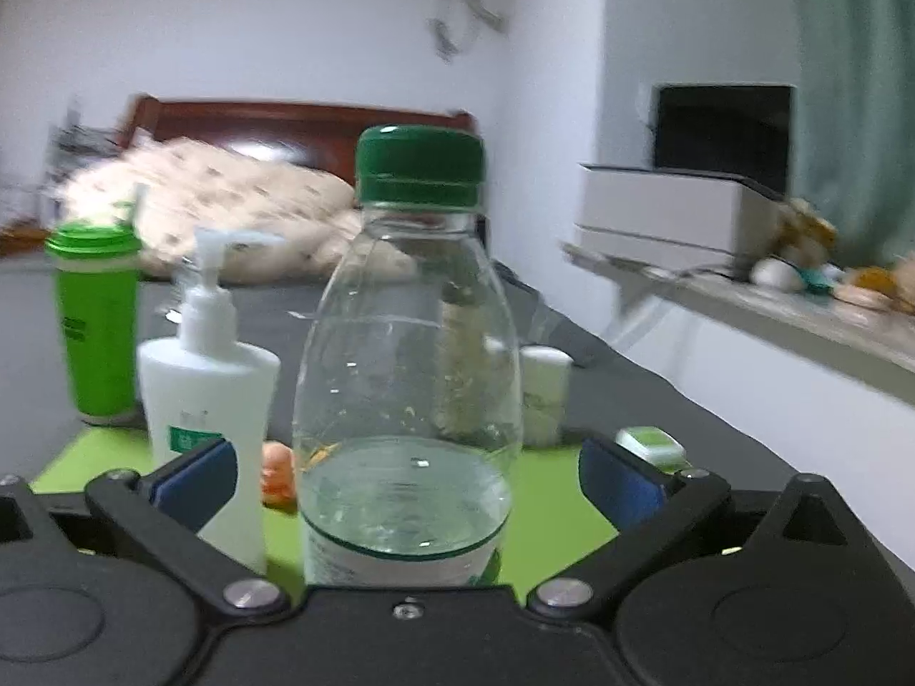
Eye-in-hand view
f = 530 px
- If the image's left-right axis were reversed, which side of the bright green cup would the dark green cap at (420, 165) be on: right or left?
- left
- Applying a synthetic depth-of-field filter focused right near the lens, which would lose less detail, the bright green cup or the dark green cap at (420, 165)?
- the dark green cap
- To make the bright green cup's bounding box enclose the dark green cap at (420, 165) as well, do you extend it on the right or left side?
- right
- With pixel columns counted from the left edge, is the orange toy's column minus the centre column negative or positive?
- negative
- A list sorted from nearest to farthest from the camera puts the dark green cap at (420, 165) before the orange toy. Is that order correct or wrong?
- correct
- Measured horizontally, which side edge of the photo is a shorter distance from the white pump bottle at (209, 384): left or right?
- left
